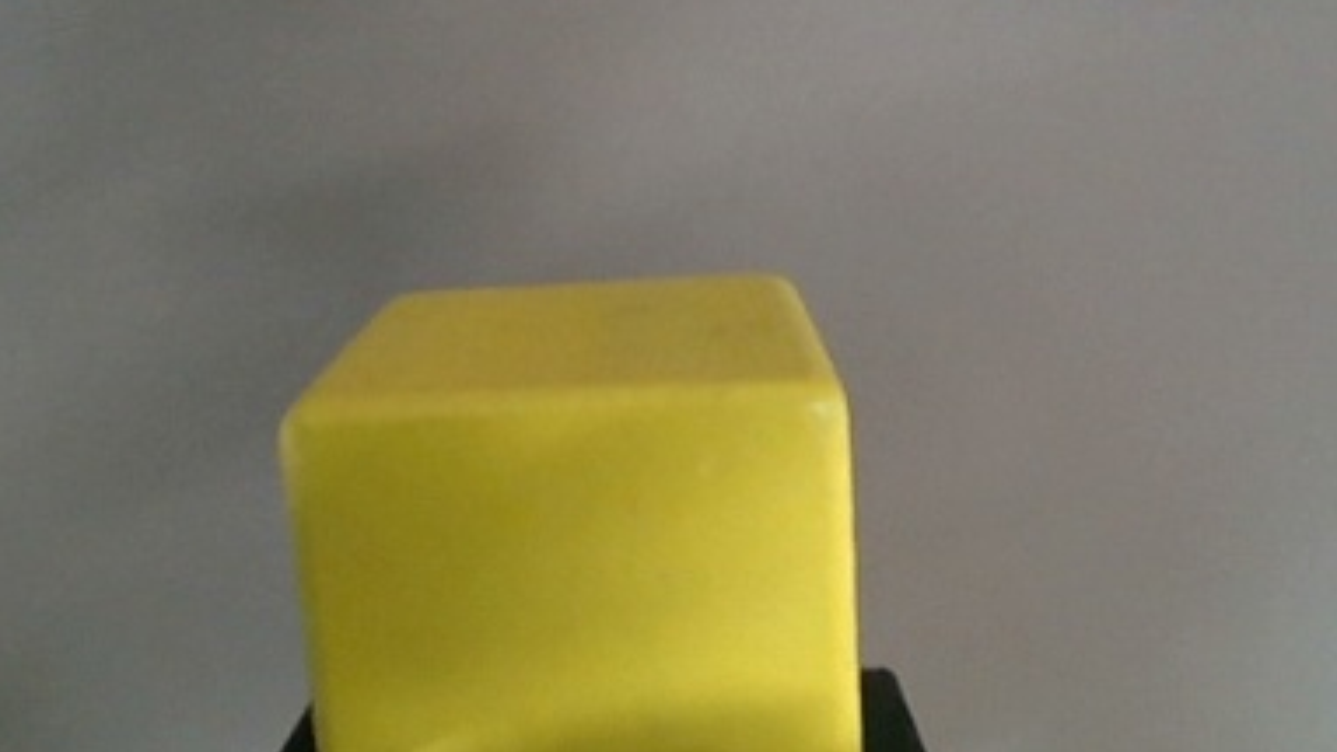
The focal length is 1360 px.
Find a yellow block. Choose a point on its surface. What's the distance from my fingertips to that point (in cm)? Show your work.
Where the fingertips would meet: pixel (612, 732), depth ≈ 16.4 cm
Yellow block: pixel (572, 494), depth ≈ 11.3 cm
Forward = object depth - fingertip depth = 11.3 - 16.4 = -5.1 cm
Right of the fingertips ≈ 0.0 cm
Down from the fingertips ≈ -3.8 cm
Distance = sqrt(forward^2 + right^2 + down^2) = sqrt((-5.1)^2 + 0.0^2 + (-3.8)^2) = 6.4 cm
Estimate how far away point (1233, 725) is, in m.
0.419
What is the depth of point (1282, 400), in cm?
36.1
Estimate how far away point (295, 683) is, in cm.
37.7
